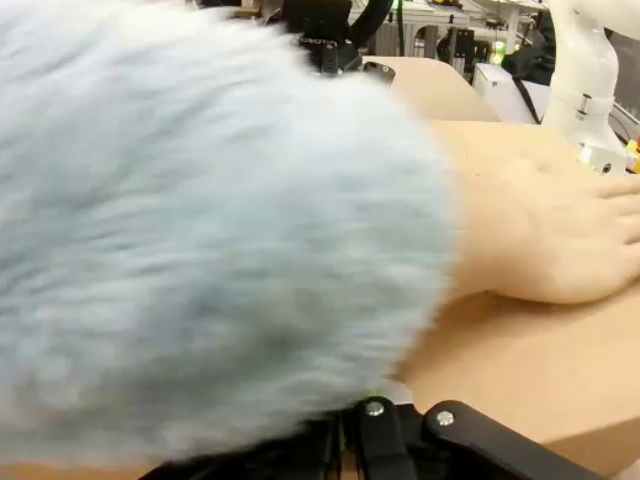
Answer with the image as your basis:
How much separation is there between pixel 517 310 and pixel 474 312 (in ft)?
0.073

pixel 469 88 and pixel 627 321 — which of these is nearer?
pixel 627 321

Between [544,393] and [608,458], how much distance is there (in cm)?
7.7

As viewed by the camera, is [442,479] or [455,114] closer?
[442,479]

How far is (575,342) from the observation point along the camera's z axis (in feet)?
0.582

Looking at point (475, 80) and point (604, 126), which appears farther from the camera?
point (475, 80)

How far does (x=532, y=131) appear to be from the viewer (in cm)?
31.1

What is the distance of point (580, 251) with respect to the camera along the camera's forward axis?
19.0 cm

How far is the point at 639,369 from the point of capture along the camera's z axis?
0.161m

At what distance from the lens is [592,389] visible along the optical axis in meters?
0.158

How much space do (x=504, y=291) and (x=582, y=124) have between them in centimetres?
58.9

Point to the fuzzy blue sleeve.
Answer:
(155, 227)

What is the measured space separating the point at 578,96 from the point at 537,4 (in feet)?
5.490

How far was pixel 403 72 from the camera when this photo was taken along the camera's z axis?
27.28 inches

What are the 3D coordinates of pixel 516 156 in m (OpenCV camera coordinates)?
(0.136, -0.057, 0.286)

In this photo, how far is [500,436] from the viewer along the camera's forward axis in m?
0.090

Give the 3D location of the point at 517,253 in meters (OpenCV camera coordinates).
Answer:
(0.078, 0.006, 0.165)

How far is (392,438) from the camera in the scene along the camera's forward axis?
92 millimetres
